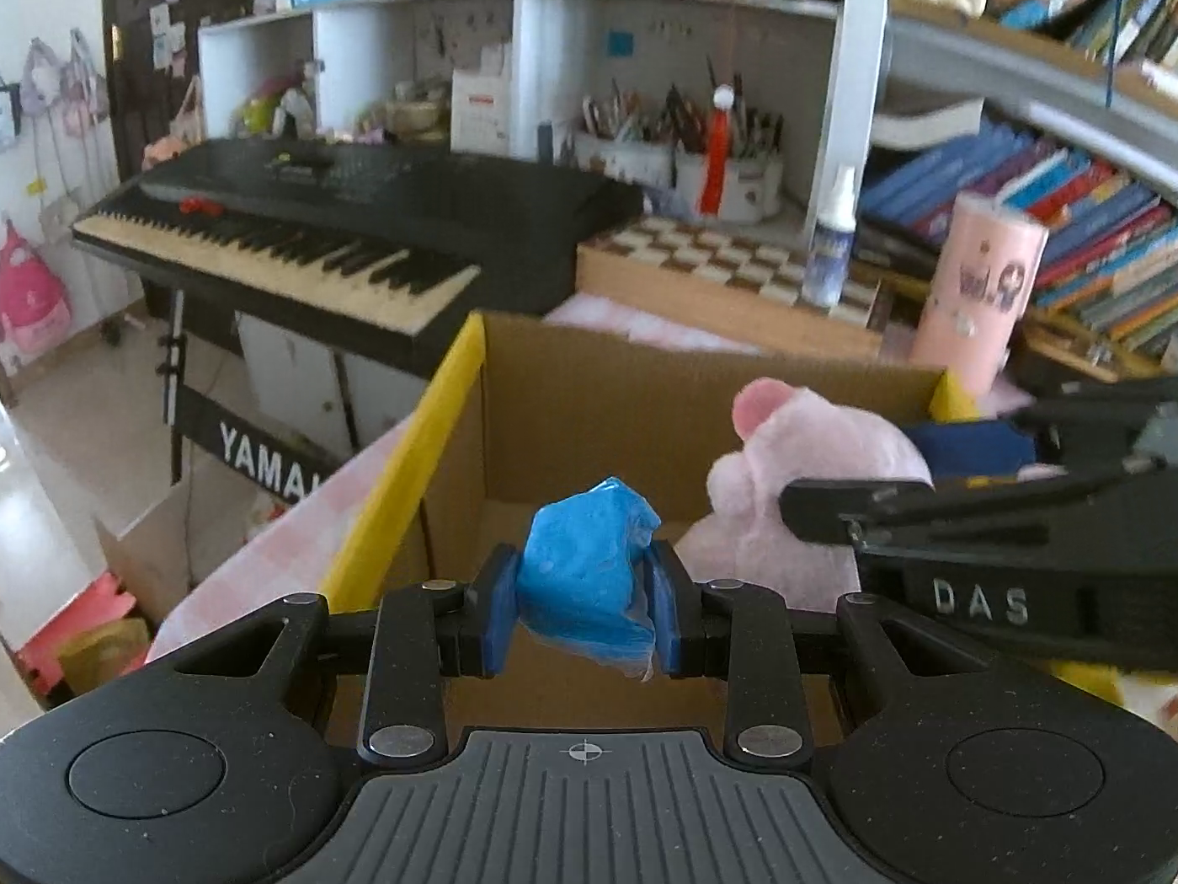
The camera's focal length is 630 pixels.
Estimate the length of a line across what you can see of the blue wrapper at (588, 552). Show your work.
Physical size ≈ 4.0 cm
Opposite edges: (584, 654), (591, 488)
Size in pixels = √((591 − 584)² + (654 − 488)²) = 166 px
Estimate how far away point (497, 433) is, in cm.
32.8
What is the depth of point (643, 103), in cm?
86.3
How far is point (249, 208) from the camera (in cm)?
73.6
